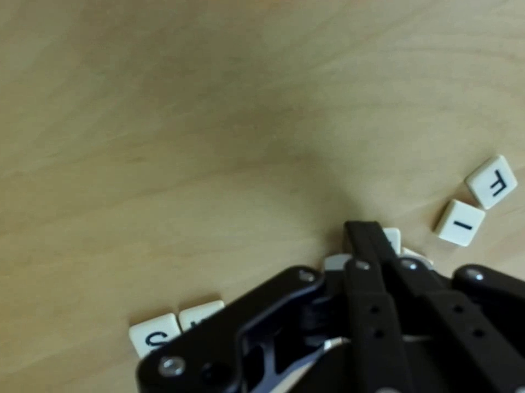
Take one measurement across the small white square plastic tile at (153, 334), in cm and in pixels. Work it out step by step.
Real size ~ 1.9 cm
Edges: (133, 344), (177, 323)
Size in pixels = sqrt((177 - 133)**2 + (344 - 323)**2) = 49 px
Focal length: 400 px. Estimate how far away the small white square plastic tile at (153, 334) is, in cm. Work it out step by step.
Depth = focal length * real size / size in pixels = 400 * 1.9 / 49 = 15.5 cm
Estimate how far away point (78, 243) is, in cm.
14.5
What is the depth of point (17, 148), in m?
0.130
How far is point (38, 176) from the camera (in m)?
0.134
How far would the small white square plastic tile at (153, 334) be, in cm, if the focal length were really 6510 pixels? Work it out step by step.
Depth = focal length * real size / size in pixels = 6510 * 1.9 / 49 = 252.4 cm
